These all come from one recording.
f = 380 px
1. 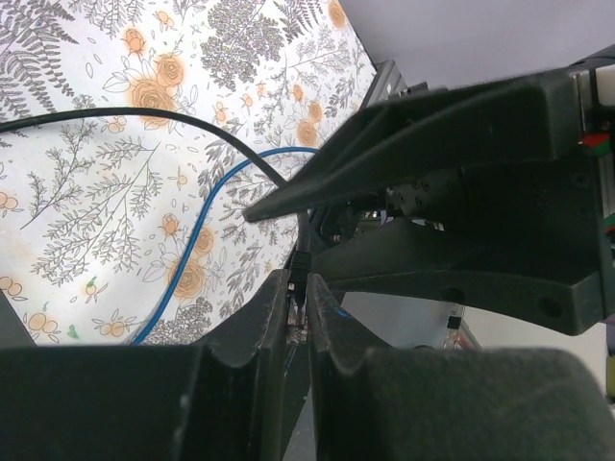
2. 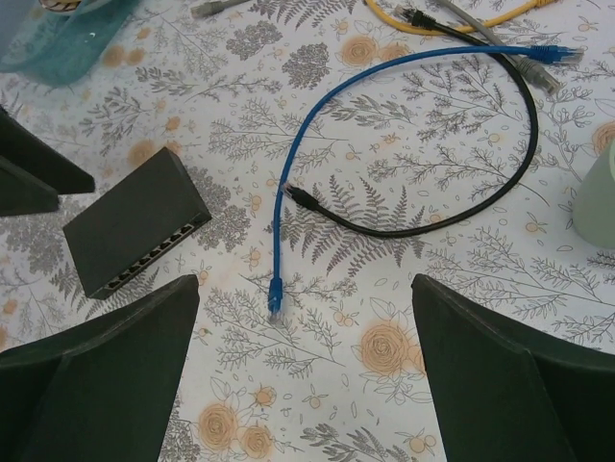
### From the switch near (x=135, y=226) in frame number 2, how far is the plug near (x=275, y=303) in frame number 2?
7.4 inches.

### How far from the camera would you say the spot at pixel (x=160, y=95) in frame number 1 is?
14.3 inches.

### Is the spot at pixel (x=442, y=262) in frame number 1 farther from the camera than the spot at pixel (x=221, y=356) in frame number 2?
No.

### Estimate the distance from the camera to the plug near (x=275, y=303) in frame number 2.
13.3 inches.

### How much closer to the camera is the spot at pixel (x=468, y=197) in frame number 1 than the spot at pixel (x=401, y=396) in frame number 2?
6.3 inches.

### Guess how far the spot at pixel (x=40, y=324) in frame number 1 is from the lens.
11.2 inches.

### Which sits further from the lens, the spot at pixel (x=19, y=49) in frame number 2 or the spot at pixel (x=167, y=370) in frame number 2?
The spot at pixel (x=19, y=49) in frame number 2.

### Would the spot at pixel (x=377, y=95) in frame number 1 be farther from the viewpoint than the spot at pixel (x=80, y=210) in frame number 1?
Yes.

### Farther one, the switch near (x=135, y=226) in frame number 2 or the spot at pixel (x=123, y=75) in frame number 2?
The spot at pixel (x=123, y=75) in frame number 2.

